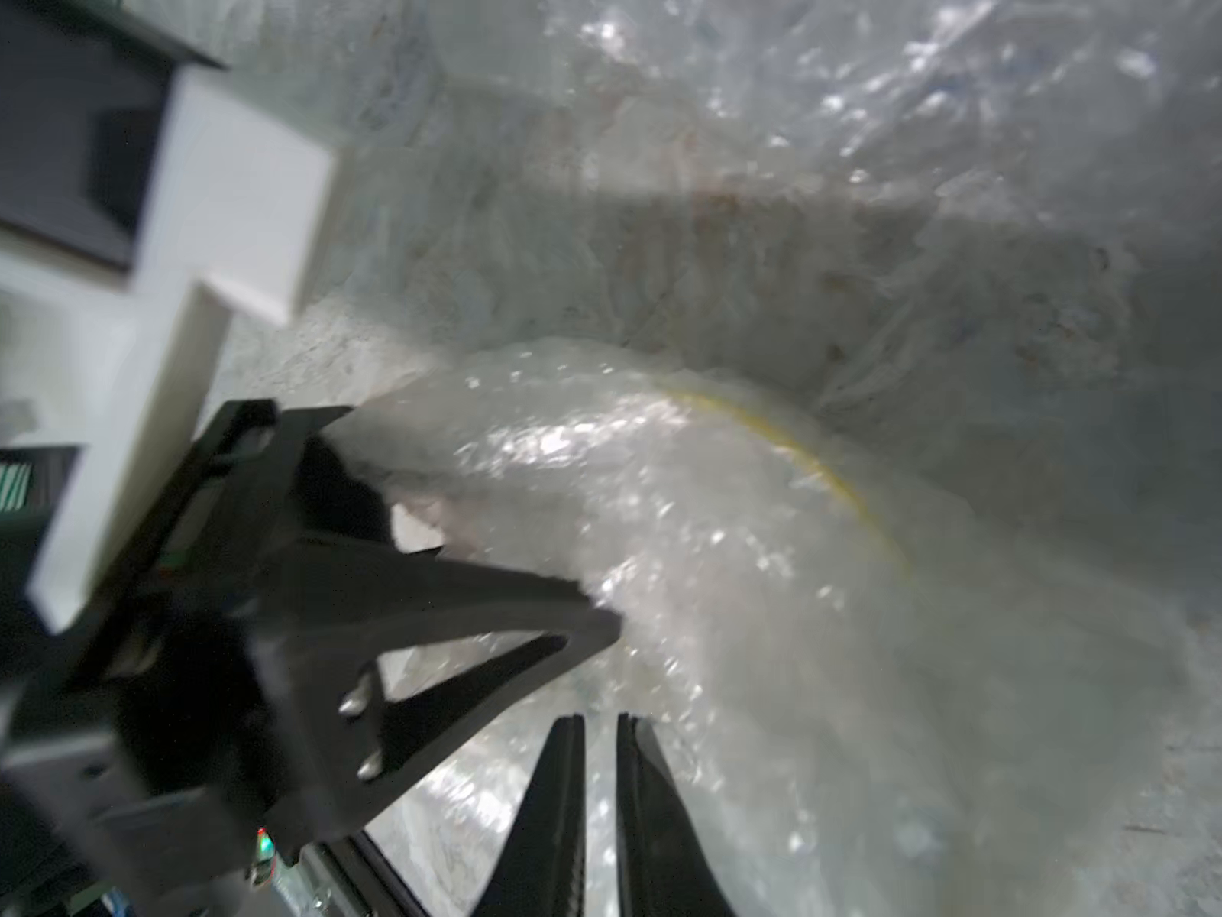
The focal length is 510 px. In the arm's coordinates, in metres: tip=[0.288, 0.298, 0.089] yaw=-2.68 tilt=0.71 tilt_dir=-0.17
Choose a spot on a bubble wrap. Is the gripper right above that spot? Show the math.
Bubble wrap: pixel (964, 772)
Going straight down, the gripper lands at: (690, 653)
Gap right in the image ≈ 0.059 m
Gap up in the image ≈ -0.025 m
Image right, in the arm's axes = (cos(yaw), sin(yaw)) = (cos(-2.68), sin(-2.68)) = (-0.895, -0.445)
Image up, in the arm's axes = (-sin(yaw), cos(yaw)) = (0.445, -0.895)
Move = gap right × image right + gap up × image up = 0.059 × (-0.895, -0.445) + (-0.025) × (0.445, -0.895) = (-0.064, -0.004) m
New position = tip + move = (0.288, 0.298) + (-0.064, -0.004) = (0.224, 0.294) m
Distance to move = √((-0.064)² + (-0.004)²) = 0.064 m
Lined up (within 0.02 m)? 0.064 ≥ 0.02, so no
